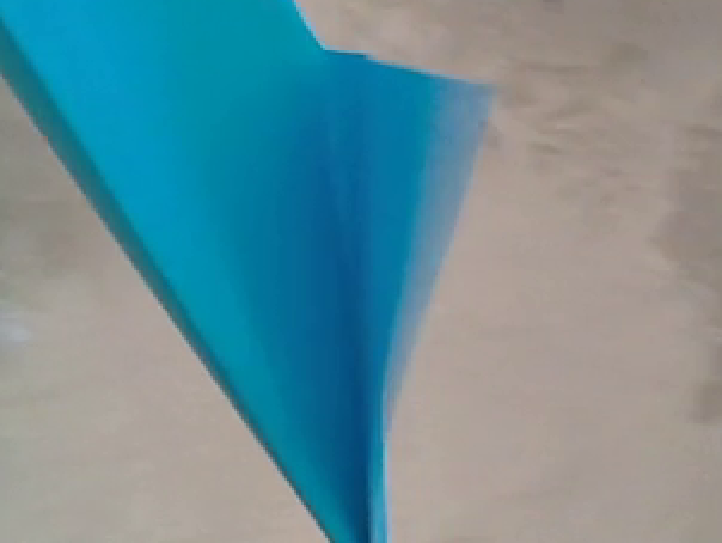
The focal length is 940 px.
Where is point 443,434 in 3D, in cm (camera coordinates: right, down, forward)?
(2.7, 5.4, 31.1)

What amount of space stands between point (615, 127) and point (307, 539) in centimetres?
22.2

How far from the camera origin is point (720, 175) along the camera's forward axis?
466 mm

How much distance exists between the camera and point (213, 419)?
0.804 ft

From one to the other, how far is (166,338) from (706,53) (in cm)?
33.4

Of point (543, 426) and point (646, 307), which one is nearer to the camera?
point (543, 426)

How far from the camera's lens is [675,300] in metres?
0.43

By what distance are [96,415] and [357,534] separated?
0.15 metres

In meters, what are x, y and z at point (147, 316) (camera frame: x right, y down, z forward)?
(-0.053, 0.011, 0.231)

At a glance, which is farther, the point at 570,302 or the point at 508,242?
the point at 570,302

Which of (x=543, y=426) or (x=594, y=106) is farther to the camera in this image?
(x=594, y=106)

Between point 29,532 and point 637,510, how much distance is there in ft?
0.91

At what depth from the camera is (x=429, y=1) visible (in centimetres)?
30.7

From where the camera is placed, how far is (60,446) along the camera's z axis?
214 mm

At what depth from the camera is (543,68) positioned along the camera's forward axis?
1.163 ft

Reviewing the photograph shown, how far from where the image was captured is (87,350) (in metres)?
0.22

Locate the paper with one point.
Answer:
[206,101]

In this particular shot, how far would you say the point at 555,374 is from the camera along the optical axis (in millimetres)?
358
